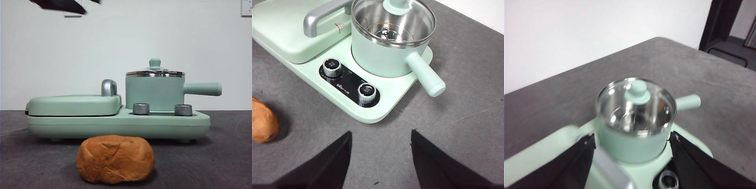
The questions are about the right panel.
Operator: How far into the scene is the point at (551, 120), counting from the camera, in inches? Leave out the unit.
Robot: 19.3
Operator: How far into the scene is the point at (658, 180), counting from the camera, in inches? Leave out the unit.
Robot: 12.5
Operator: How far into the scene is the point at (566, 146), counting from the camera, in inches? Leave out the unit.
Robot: 12.9
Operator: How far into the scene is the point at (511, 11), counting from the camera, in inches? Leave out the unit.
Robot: 18.3
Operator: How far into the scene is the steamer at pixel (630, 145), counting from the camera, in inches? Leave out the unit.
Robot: 12.2
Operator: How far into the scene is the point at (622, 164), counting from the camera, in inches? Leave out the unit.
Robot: 13.6
